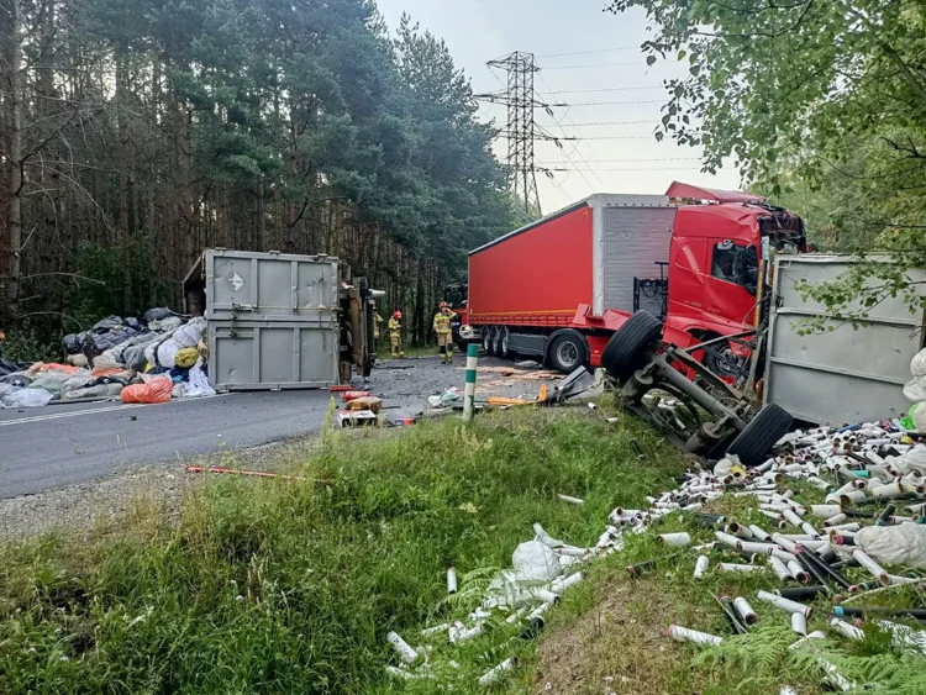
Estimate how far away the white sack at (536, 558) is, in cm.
361.1
